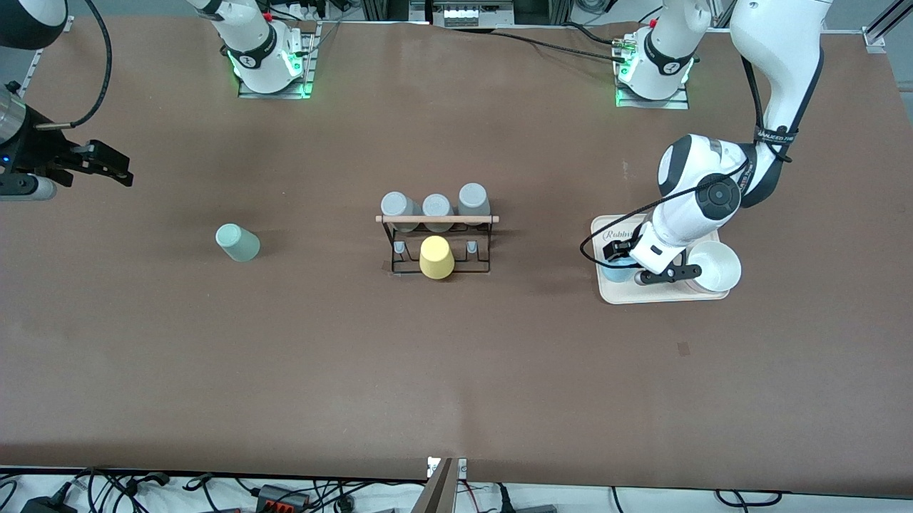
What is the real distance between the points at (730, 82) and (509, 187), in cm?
69.9
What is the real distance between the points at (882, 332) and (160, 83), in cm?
191.3
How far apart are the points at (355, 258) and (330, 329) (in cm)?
17.8
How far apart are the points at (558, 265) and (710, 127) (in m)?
0.577
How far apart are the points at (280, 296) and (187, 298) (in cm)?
21.6
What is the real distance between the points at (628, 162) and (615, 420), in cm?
63.3
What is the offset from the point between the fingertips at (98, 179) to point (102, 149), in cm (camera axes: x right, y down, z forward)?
7.0, -2.6, -8.3
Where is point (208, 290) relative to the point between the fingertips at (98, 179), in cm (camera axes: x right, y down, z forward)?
-2.6, 20.0, 37.0
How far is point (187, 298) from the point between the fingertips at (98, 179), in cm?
42.9
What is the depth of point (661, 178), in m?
0.788
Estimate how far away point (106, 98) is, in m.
1.267
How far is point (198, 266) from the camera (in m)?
1.111
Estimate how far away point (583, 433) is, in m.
0.990
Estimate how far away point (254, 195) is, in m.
1.173
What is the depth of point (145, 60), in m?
1.304
